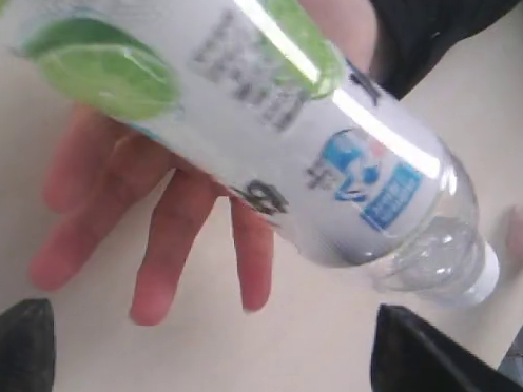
[request] Please report the distance between the lens and the doodle-labelled bottle @ (211,61). In m, please.
[reply] roughly 0.104 metres
[request] To get the tool pointing straight at the doodle-labelled bottle @ (211,61), which way do I go and by how much? In m, please.
[reply] 0.002 metres left and 0.061 metres up
